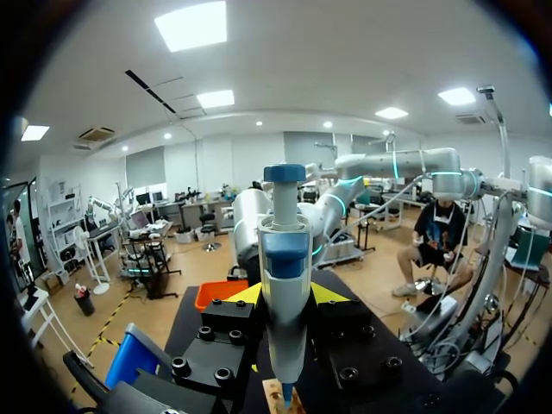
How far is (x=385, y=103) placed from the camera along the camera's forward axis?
112.63 inches

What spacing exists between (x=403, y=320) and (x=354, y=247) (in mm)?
1425

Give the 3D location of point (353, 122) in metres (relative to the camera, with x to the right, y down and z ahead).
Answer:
(1.846, -2.501, 4.235)

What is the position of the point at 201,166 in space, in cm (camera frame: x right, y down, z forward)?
(-245.9, -147.2, 489.0)

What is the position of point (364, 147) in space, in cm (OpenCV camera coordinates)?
(288.8, -248.8, 586.3)

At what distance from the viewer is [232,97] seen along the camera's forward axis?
247.6 centimetres

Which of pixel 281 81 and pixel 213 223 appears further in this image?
pixel 213 223

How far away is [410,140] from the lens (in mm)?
5225

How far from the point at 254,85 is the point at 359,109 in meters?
2.496

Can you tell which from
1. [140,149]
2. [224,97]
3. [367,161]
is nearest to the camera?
[367,161]

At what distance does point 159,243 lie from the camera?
82.32 inches

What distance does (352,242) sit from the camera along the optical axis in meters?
2.326

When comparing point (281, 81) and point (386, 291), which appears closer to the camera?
point (386, 291)

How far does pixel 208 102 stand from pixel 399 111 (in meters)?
3.881

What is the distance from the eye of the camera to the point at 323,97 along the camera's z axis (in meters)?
2.863

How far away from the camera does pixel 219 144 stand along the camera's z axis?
472.7 cm

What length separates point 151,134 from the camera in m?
3.165

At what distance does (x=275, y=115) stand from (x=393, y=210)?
396.3 cm

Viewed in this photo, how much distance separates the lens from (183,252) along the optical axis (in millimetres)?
2961

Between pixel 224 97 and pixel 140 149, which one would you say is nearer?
pixel 224 97

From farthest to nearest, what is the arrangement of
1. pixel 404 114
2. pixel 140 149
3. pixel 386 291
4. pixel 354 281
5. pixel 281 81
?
pixel 140 149 → pixel 404 114 → pixel 281 81 → pixel 354 281 → pixel 386 291

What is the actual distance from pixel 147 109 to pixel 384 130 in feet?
20.188

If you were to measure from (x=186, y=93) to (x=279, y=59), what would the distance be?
4.876 ft
